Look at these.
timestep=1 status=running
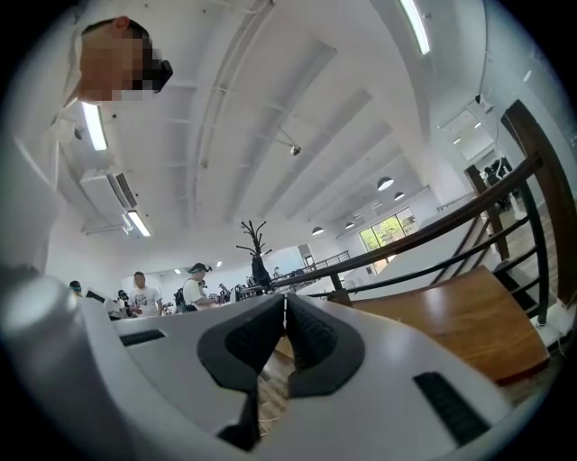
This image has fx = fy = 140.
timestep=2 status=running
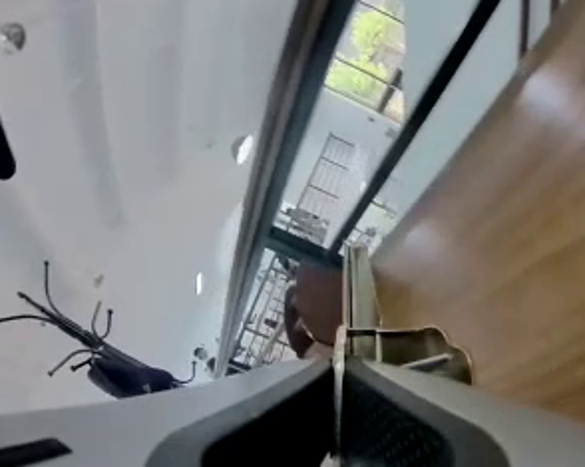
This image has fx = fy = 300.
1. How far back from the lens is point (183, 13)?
11.9 ft.
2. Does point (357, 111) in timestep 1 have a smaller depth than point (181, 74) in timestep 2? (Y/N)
Y.
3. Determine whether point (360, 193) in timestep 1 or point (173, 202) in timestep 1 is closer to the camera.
Point (173, 202) in timestep 1.
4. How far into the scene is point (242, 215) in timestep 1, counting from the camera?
17.5 ft.
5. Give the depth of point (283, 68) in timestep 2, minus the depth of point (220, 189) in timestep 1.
-10.3 ft.
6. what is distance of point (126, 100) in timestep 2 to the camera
12.3 ft.
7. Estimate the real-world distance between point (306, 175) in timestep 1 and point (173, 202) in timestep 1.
13.6 ft.
